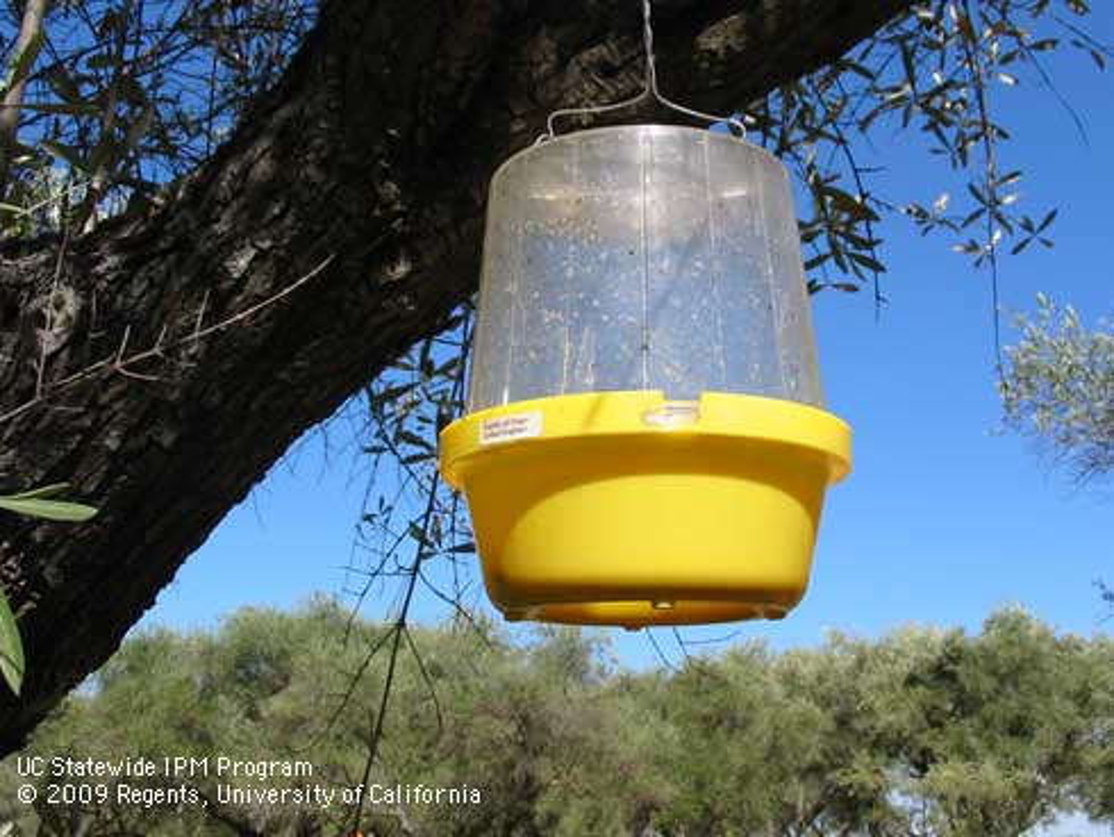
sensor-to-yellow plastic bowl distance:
695 millimetres
